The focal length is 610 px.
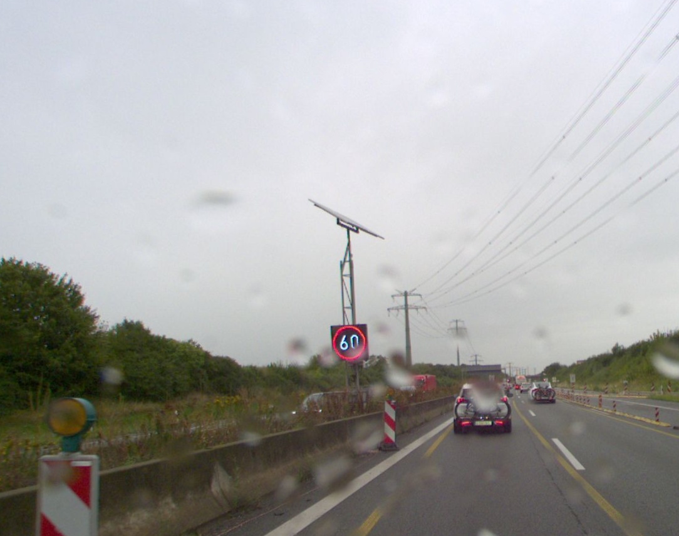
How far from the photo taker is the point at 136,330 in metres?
64.4

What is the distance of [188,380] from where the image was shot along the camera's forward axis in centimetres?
6276

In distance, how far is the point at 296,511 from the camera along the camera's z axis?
7.34 meters

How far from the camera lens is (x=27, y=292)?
51887mm

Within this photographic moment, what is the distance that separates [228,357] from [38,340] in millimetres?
23179

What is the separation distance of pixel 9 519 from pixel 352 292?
15620mm

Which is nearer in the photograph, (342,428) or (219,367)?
(342,428)

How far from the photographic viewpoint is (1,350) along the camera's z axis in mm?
49191

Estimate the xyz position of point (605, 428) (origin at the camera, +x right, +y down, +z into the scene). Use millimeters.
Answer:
(8411, 4894, 17452)

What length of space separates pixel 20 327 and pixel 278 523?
48879mm

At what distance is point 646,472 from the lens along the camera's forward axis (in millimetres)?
8789

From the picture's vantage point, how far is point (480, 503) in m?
7.15

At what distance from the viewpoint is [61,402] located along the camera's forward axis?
171 feet

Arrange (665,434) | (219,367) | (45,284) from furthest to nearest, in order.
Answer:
(219,367)
(45,284)
(665,434)

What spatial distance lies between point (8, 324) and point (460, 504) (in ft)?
162

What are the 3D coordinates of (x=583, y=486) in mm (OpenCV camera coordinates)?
(3490, 3057, 7859)

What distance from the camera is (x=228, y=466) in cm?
781

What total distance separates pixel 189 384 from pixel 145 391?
726cm

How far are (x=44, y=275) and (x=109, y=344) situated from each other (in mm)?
8814

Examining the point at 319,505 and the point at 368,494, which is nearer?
the point at 319,505

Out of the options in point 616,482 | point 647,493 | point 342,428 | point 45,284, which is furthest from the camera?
point 45,284

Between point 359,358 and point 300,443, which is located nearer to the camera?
point 300,443

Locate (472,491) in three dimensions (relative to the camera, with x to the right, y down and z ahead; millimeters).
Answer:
(1859, 3063, 7982)
